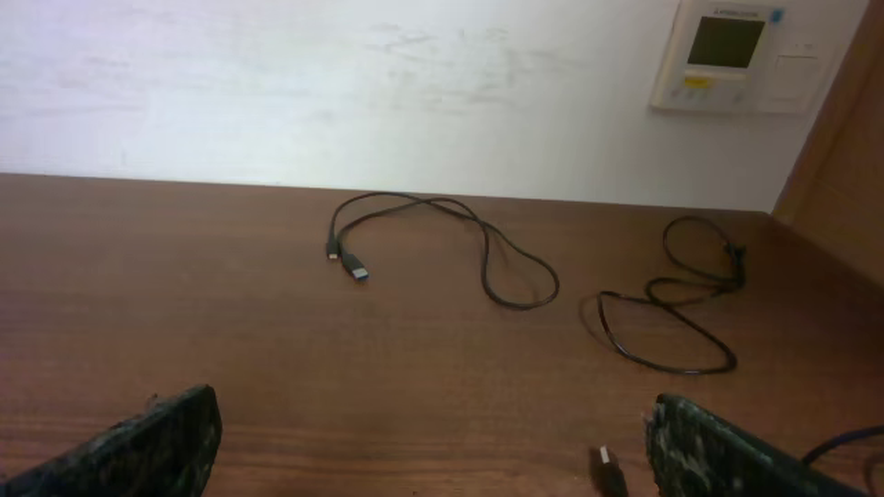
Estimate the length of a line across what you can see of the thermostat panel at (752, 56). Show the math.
Physical span: about 20.6 cm
Opposite edges: (665, 55), (823, 58)
Span in the image = sqrt((823 - 665)^2 + (58 - 55)^2) = 158 px
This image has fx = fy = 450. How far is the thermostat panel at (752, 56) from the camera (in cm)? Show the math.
Depth = focal length * physical span / span in the image = 450 * 20.6 / 158 = 58.7 cm
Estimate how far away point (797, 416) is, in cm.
33.0
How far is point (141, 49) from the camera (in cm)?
52.2
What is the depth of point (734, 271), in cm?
51.3
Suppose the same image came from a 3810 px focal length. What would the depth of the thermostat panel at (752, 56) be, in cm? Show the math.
Depth = focal length * physical span / span in the image = 3810 * 20.6 / 158 = 496.7 cm
